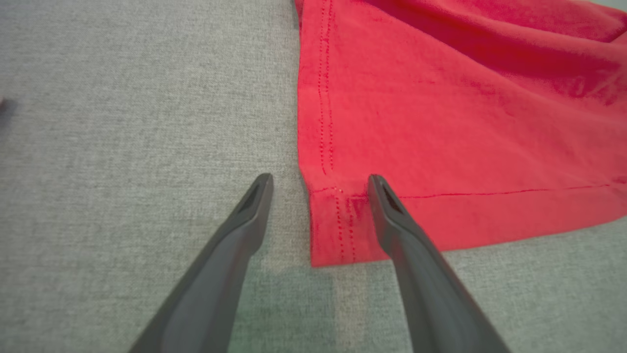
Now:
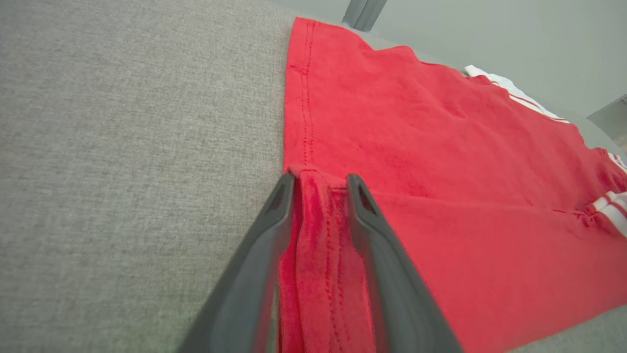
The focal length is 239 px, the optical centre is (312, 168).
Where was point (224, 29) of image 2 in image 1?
out of view
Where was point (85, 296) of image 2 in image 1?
[111, 221]
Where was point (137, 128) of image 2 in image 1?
[145, 80]
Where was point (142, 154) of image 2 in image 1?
[150, 102]
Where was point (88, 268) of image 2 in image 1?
[112, 199]
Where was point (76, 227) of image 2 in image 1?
[99, 166]
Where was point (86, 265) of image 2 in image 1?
[110, 196]
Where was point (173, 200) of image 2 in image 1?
[180, 140]
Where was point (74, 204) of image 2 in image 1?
[96, 148]
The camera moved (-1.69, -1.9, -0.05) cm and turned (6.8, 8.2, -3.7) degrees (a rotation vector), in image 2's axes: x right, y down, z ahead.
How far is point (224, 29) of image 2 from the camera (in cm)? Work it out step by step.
In image 1: out of view, so can't triangulate
Depth ≈ 18.0 cm
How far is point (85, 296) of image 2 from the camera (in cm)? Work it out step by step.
In image 1: (111, 221)
Lens distortion: too large to triangulate
Depth ≈ 8.0 cm
